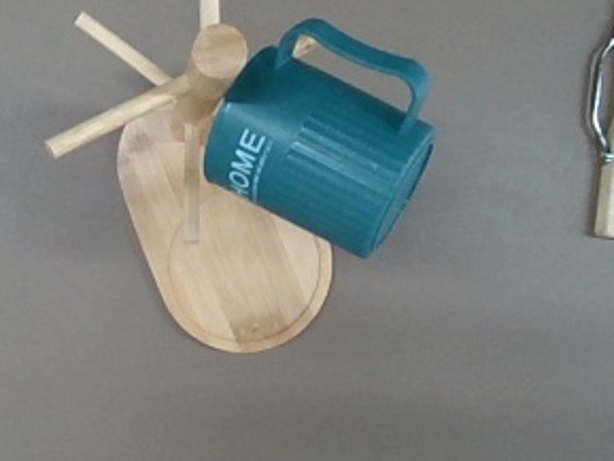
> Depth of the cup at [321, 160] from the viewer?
I'd say 40.8 centimetres.
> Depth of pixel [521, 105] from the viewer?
I'd say 69.8 centimetres.
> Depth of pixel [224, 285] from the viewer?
I'd say 63.9 centimetres.
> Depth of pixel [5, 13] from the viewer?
I'd say 61.2 centimetres.
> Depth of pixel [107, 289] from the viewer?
I'd say 63.1 centimetres.
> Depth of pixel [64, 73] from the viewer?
I'd say 62.2 centimetres.
